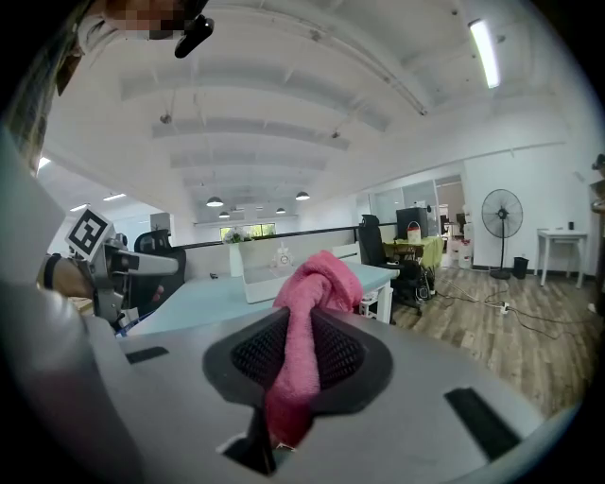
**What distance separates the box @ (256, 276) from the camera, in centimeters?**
68.8 centimeters

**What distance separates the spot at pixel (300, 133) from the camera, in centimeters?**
339.3 centimeters

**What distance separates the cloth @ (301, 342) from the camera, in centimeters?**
9.3 centimeters

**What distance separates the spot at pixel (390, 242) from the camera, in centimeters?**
184.1 centimeters

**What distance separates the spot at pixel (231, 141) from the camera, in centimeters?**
318.3 centimeters

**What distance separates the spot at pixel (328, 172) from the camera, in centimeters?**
510.4 centimeters

